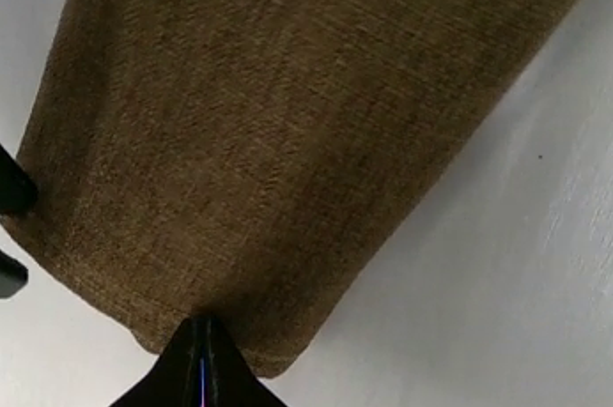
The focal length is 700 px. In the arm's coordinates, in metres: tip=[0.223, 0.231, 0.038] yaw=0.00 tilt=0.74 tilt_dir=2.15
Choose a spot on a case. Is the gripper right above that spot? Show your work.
Case: pixel (318, 96)
Where the gripper would land: (246, 303)
Error right in the picture ≈ 0.024 m
Error up in the picture ≈ 0.051 m
Picture right, in the arm's axes = (cos(yaw), sin(yaw)) = (cos(0.00), sin(0.00)) = (1.000, 0.000)
Picture up, in the arm's axes = (-sin(yaw), cos(yaw)) = (0.000, 1.000)
Move = error right · picture right + error up · picture up = 0.024 · (1.000, 0.000) + 0.051 · (0.000, 1.000) = (0.024, 0.051) m
Goal = tip + move = (0.223, 0.231) + (0.024, 0.051) = (0.247, 0.282) m
Length of the move = √(0.024² + 0.051²) = 0.056 m
Lined up (within 0.02 m)? 0.056 ≥ 0.02, so no
